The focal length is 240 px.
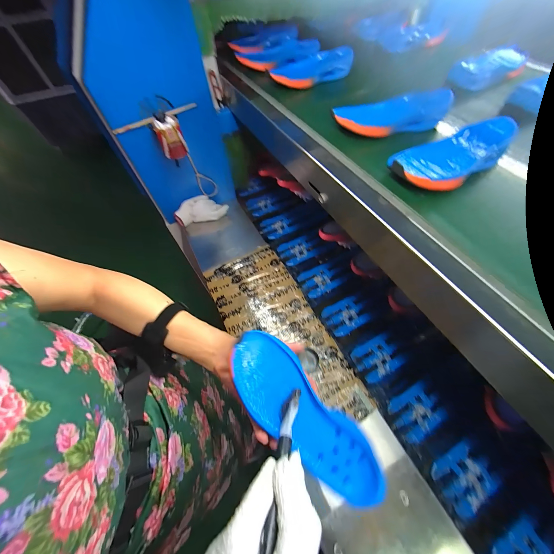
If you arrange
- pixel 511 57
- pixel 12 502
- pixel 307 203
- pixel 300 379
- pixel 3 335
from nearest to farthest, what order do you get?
pixel 12 502 < pixel 3 335 < pixel 300 379 < pixel 511 57 < pixel 307 203

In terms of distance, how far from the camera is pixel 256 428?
11.78 inches

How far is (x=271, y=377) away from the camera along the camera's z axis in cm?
31.8

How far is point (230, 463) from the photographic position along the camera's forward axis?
1.637 ft

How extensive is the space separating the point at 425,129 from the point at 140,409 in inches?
26.02

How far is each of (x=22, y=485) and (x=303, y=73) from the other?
0.804 meters

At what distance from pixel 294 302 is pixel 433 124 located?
0.501m

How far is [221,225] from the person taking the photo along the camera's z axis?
2.973 feet

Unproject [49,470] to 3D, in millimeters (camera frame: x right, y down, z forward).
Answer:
(-144, 122, 150)

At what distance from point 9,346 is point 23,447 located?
0.065m

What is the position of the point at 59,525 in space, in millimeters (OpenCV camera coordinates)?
(-139, 159, 152)

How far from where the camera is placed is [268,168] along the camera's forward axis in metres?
0.919

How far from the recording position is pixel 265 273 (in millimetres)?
751

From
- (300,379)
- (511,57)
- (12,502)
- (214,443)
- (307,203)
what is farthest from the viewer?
(307,203)

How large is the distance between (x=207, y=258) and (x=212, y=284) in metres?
0.435

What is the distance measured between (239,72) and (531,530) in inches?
48.87

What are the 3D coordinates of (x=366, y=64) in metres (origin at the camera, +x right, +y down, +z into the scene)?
(0.265, -0.630, 0.707)

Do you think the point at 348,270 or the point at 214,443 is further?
the point at 348,270

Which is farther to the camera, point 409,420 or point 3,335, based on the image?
point 409,420

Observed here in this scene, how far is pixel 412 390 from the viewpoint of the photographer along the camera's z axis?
1.938 ft

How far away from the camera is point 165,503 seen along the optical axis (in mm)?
294

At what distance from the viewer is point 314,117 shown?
553 millimetres

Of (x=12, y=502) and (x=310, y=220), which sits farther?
(x=310, y=220)
